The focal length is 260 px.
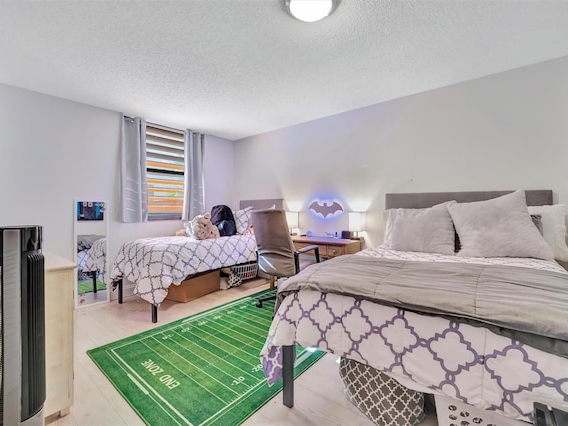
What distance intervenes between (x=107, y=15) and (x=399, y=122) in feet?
9.27

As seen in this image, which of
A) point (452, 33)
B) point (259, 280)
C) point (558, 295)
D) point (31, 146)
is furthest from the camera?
point (259, 280)

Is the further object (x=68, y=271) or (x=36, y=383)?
(x=68, y=271)

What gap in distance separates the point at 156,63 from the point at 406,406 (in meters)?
2.99

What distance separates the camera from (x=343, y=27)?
1823mm

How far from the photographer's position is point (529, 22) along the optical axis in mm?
1725

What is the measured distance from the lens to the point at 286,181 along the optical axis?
4.18m

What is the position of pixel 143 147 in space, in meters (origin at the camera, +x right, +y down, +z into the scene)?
(-1.91, -0.90, 3.68)

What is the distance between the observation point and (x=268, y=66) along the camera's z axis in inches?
92.7

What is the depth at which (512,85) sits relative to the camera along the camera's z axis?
92.3 inches

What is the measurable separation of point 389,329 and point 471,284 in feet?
1.32

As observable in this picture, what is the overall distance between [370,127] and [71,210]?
12.2 feet

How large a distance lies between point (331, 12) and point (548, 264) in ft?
7.19

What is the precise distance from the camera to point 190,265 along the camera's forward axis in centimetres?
294

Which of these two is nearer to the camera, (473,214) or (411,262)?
(411,262)

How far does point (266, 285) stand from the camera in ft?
12.4

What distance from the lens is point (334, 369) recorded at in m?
1.77

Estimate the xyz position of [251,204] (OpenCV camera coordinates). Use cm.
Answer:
(-56, -15, 465)

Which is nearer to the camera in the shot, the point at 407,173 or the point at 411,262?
the point at 411,262

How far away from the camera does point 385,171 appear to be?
3.15m

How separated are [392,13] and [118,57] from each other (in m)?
2.16

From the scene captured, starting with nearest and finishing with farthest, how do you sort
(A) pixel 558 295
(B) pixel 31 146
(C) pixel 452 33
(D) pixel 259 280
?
1. (A) pixel 558 295
2. (C) pixel 452 33
3. (B) pixel 31 146
4. (D) pixel 259 280

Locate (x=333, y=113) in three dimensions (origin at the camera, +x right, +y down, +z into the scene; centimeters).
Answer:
(69, -137, 354)
